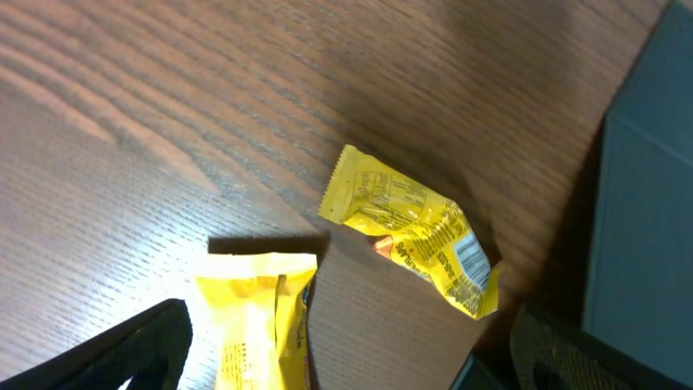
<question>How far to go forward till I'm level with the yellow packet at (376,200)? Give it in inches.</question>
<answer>3</answer>
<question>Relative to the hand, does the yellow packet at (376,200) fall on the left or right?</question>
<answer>right</answer>
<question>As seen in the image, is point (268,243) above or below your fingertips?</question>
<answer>above</answer>
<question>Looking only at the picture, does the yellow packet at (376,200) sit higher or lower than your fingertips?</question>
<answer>higher</answer>
